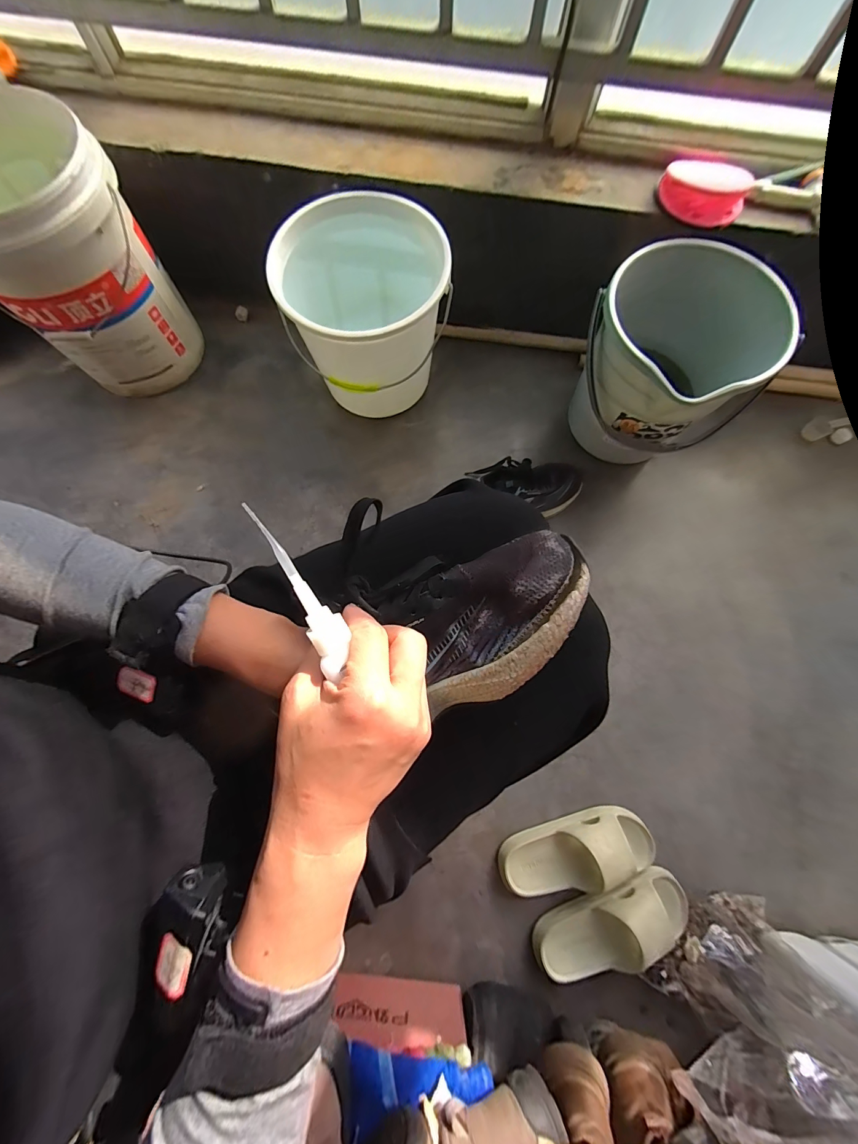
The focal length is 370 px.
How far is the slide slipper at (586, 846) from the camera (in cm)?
63.5
